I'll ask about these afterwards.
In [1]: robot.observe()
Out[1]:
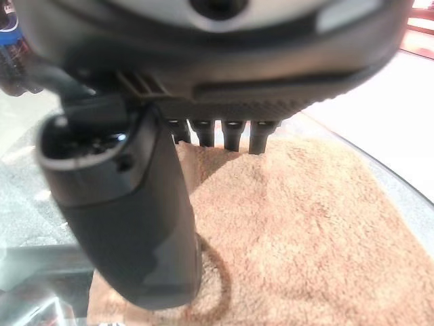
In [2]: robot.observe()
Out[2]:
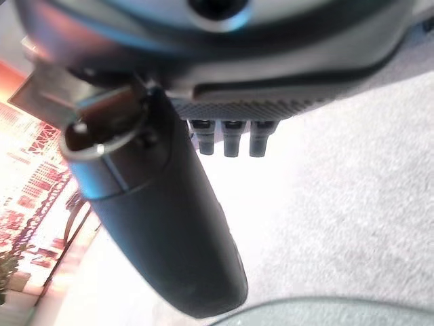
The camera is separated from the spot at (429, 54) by 49 centimetres.
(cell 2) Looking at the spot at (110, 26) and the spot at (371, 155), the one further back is the spot at (371, 155).
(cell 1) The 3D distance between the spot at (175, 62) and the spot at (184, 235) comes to 5 centimetres.
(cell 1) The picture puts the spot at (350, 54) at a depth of 5 centimetres.
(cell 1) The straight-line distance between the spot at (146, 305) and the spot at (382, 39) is 11 centimetres.
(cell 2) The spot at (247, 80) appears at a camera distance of 6 centimetres.
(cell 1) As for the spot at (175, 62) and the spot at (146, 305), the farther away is the spot at (146, 305).
